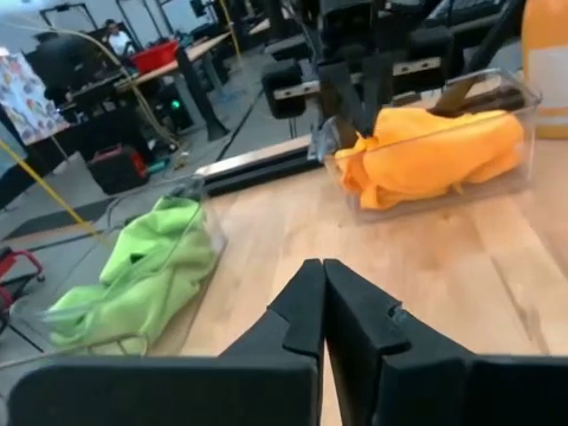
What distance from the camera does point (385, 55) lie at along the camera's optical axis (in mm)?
375

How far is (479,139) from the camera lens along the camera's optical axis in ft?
1.367

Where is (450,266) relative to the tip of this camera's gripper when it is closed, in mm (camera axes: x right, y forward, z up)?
(157, 274, -34)

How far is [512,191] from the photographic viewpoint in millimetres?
443

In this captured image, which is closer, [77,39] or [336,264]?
[336,264]

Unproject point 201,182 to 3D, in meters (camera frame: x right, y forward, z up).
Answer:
(-0.123, 0.578, 0.045)

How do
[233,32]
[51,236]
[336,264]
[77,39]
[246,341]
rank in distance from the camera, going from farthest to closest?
[233,32] > [77,39] > [51,236] > [336,264] > [246,341]

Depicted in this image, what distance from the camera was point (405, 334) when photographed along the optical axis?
6.4 centimetres

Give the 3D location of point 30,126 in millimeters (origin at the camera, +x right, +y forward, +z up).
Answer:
(-3645, 5507, 1250)

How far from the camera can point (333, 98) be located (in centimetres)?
38.9

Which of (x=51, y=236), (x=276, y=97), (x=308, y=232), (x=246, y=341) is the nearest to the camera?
(x=246, y=341)

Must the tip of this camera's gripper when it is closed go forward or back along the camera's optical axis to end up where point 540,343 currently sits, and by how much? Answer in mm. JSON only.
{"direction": "forward", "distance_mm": 177}

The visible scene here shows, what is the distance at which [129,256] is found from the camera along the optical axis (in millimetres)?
478

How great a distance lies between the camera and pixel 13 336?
2.481 m

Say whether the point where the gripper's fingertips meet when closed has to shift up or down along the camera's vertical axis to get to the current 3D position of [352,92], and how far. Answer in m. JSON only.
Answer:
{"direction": "up", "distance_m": 0.138}

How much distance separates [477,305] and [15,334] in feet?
9.816

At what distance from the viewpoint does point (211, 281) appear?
52.2 centimetres

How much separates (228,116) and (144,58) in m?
1.180

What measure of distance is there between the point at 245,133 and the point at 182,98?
1.258m

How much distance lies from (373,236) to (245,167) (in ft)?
1.253

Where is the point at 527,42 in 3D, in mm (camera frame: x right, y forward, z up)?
(291, 453, 204)

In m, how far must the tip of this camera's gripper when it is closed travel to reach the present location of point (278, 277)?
0.371

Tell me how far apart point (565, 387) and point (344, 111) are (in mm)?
371

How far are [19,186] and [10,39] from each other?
201.1 cm

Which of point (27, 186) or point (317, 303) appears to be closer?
point (317, 303)

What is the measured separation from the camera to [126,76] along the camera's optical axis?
446.3 cm

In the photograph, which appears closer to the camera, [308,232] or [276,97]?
[276,97]
